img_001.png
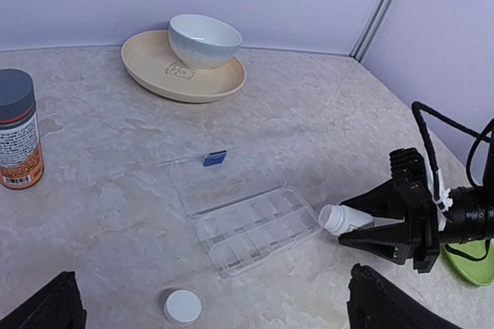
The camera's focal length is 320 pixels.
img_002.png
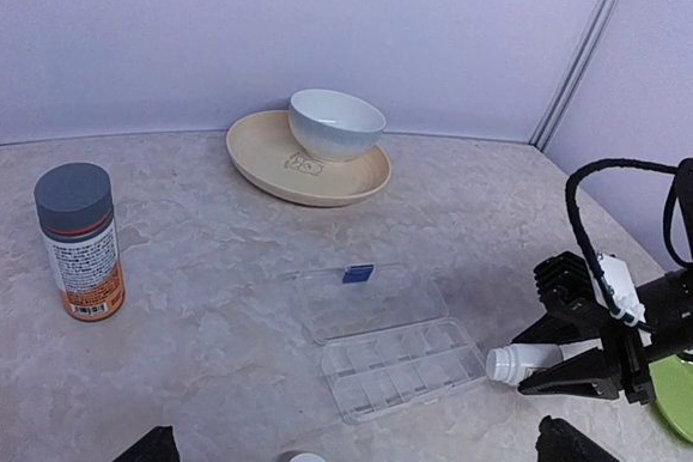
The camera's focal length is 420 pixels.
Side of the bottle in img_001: right.
